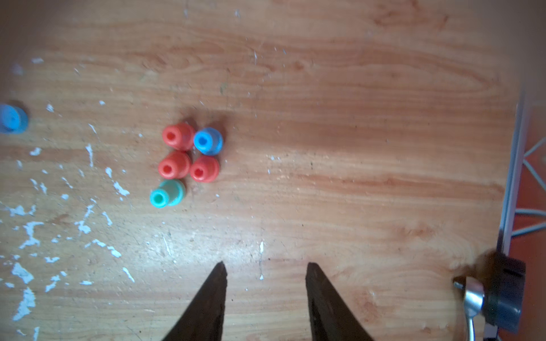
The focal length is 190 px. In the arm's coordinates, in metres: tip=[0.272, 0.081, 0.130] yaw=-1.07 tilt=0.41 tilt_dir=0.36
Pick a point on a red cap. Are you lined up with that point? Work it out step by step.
Red cap: pixel (173, 168)
Going straight down, the gripper lands at: (262, 207)
Offset right in the image ≈ -0.080 m
Offset up in the image ≈ 0.044 m
Image right, in the arm's axes = (cos(yaw), sin(yaw)) = (cos(-1.07), sin(-1.07)) = (0.480, -0.877)
Image up, in the arm's axes = (-sin(yaw), cos(yaw)) = (0.877, 0.480)
Move = offset right × image right + offset up × image up = -0.080 × (0.480, -0.877) + 0.044 × (0.877, 0.480) = (0.000, 0.091) m
New position = tip + move = (0.272, 0.081) + (0.000, 0.091) = (0.272, 0.172) m
Distance to move = √(0.000² + 0.091²) = 0.091 m
Lined up (within 0.02 m)? 0.091 ≥ 0.02, so no
